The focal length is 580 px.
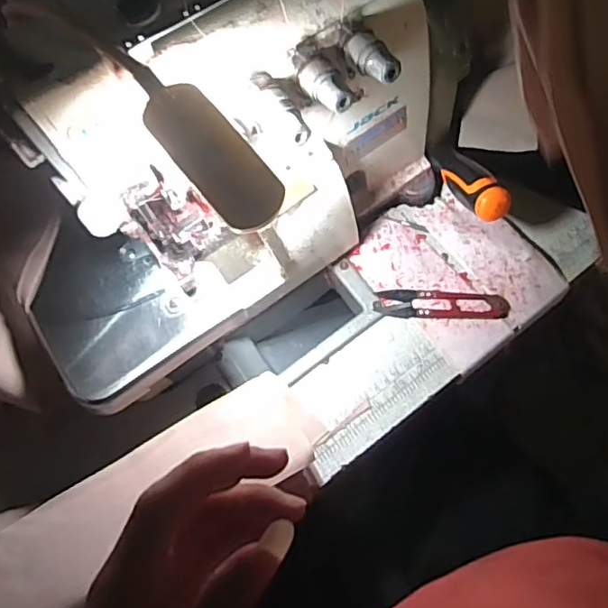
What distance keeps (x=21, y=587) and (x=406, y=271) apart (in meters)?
0.332

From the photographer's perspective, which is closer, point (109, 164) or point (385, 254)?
point (109, 164)

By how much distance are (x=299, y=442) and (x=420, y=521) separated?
215mm

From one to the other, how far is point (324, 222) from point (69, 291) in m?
0.176

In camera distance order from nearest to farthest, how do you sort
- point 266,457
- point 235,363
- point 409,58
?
1. point 266,457
2. point 409,58
3. point 235,363

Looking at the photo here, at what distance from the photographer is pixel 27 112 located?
0.272m

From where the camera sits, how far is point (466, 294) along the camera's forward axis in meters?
0.463

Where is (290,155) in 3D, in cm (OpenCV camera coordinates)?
(-0.8, -9.9, 37.5)

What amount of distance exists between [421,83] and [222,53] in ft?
0.532

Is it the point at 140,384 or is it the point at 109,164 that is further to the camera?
the point at 140,384

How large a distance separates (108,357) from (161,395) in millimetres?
99

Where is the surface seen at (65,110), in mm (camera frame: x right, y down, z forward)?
(-114, -94, 281)

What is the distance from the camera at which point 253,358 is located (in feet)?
1.590

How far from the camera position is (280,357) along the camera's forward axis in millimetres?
535

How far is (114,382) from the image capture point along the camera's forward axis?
1.221 feet

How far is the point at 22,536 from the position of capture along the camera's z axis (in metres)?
0.391

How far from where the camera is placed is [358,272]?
0.482m

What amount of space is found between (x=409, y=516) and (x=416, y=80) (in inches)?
15.23

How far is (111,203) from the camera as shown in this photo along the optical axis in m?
0.325

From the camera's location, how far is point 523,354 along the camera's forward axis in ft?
3.767

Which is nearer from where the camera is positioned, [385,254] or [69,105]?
[69,105]

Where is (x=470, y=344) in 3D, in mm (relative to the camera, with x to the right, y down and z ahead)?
(133, 31, 452)

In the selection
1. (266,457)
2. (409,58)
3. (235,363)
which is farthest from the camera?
(235,363)
